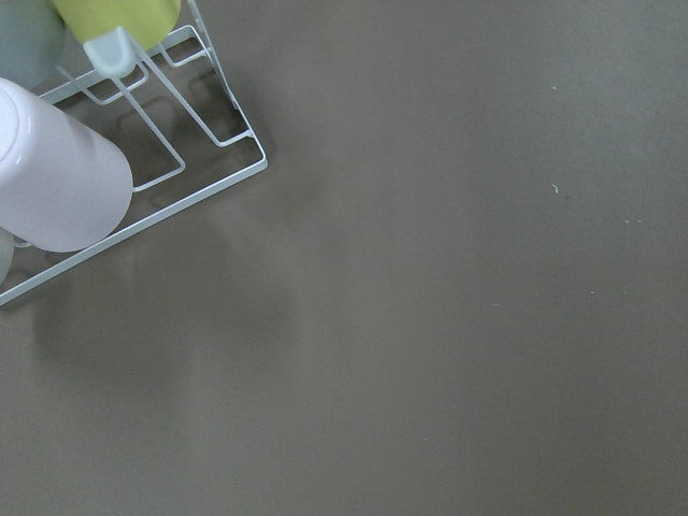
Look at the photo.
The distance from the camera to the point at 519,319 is 0.372 metres.
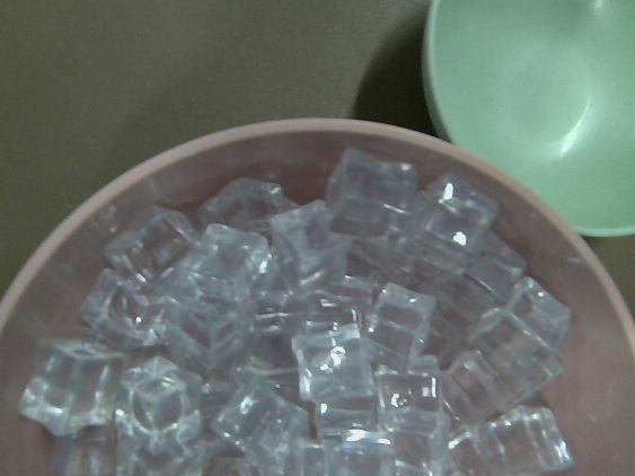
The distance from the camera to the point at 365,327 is 0.188 metres.
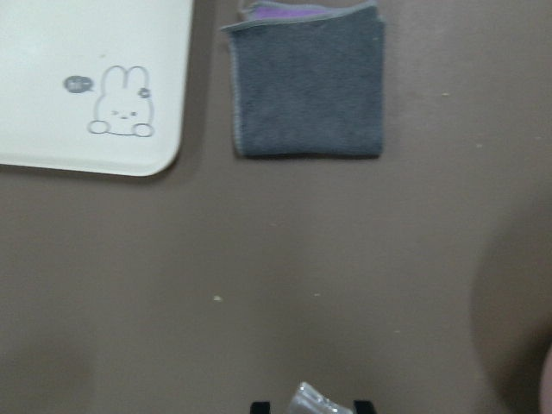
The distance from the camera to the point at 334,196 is 0.334 metres.
